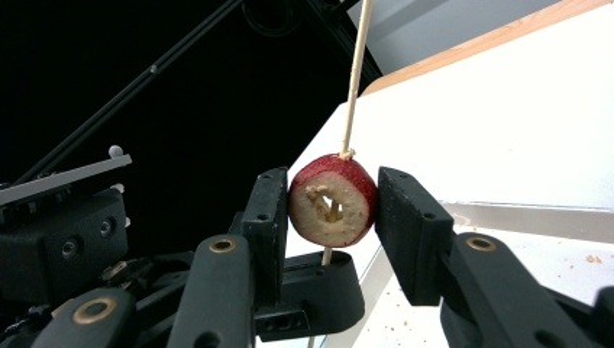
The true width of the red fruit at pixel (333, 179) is 1.0 in.
